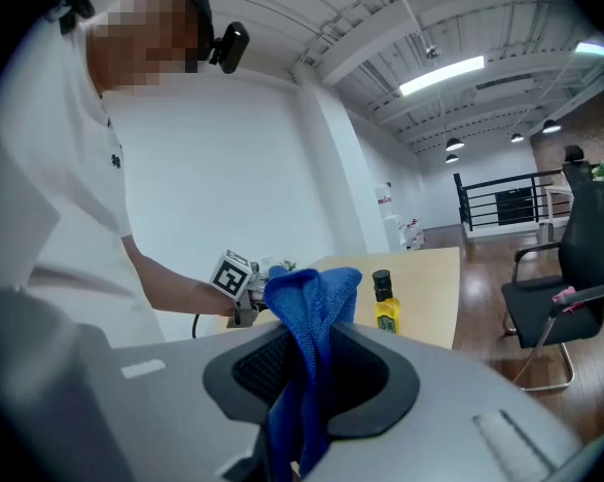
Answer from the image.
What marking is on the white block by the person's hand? It has a black-and-white square marker pattern, like a fiducial tag.
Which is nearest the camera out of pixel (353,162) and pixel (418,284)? pixel (418,284)
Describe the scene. A gripper holds a blue cloth near a light wooden table with a bottle of yellow liquid on it. A person in a white shirt stands on the left, and a black chair is on the right. The room has white walls, a wooden floor and ceiling lights.
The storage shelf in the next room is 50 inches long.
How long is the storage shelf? The storage shelf is 50 inches long.
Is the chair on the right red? No, it's black.
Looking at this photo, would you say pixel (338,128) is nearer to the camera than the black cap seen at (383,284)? no
